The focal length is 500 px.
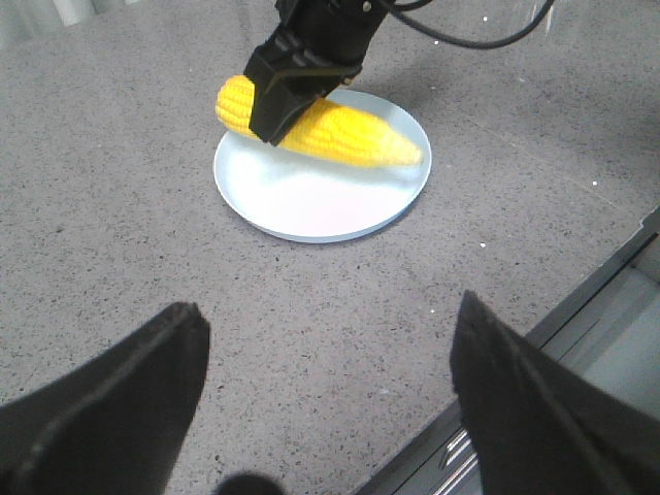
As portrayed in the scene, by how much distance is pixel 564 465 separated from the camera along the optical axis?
73 mm

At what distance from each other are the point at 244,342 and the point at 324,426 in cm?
7.7

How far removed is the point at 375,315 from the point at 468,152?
18.6 cm

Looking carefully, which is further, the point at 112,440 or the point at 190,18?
the point at 190,18

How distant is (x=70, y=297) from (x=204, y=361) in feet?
1.007

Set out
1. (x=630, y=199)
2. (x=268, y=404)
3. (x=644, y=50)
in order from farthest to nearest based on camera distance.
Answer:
(x=644, y=50) → (x=630, y=199) → (x=268, y=404)

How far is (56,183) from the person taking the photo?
45.4 centimetres

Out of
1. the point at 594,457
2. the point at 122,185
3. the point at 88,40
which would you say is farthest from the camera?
the point at 88,40

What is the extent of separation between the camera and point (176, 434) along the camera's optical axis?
99 millimetres

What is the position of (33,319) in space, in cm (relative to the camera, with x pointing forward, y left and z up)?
(36.0, 21.0, -6.7)

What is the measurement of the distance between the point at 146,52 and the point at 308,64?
33.5 centimetres

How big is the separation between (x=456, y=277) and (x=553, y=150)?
0.168 m

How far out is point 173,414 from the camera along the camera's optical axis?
0.097 meters

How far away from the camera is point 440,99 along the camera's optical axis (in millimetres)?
502

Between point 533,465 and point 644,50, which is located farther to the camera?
point 644,50

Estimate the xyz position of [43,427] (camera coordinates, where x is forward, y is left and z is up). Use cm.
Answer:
(6.7, 3.8, -2.7)

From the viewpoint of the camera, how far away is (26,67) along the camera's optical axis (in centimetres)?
58.9

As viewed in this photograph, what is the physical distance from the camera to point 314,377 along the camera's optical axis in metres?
0.320

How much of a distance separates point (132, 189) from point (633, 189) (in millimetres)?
417

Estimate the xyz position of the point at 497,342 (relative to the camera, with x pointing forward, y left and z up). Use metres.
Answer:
(0.095, -0.031, -0.022)

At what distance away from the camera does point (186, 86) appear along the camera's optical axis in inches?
21.41

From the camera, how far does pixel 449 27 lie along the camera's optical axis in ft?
1.943

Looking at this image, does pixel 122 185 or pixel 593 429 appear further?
pixel 122 185
